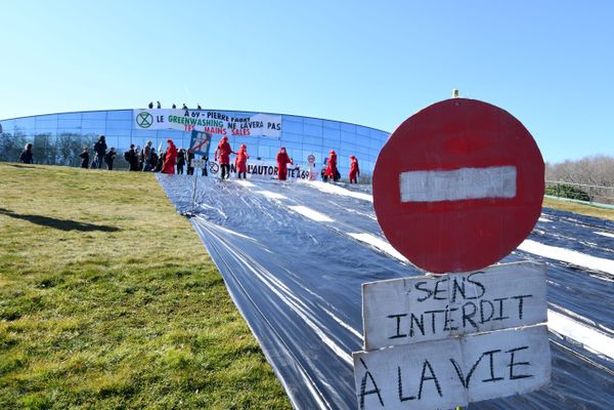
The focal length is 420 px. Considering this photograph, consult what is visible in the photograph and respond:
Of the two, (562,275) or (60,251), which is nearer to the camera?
(562,275)

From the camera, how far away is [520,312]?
1.95 meters

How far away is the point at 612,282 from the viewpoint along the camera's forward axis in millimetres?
4867

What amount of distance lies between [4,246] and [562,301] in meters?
7.34

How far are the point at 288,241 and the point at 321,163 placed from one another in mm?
36544

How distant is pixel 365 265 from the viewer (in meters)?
5.45

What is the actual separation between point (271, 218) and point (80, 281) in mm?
4470

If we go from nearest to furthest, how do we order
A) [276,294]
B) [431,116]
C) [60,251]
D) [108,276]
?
[431,116], [276,294], [108,276], [60,251]

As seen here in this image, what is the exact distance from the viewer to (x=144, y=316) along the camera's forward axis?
159 inches

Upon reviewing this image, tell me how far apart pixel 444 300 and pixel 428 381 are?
0.36 meters

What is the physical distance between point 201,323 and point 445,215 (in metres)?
2.79

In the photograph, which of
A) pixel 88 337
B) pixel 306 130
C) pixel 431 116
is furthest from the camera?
pixel 306 130

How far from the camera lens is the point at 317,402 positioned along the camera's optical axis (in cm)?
261

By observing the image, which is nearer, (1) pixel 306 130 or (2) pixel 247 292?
(2) pixel 247 292

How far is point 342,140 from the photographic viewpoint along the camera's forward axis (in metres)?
46.3

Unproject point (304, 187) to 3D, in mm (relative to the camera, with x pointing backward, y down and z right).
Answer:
(-15477, -666, -95)

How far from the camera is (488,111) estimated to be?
1.87 m

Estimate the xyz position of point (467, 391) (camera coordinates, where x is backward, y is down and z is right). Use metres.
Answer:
(-1.85, 0.83, 0.71)

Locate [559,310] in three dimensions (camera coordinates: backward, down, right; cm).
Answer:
(-400, 101, 243)

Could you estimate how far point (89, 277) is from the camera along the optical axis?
16.1 ft

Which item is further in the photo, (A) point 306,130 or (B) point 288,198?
(A) point 306,130

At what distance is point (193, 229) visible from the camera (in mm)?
8242

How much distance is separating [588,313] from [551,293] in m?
0.54
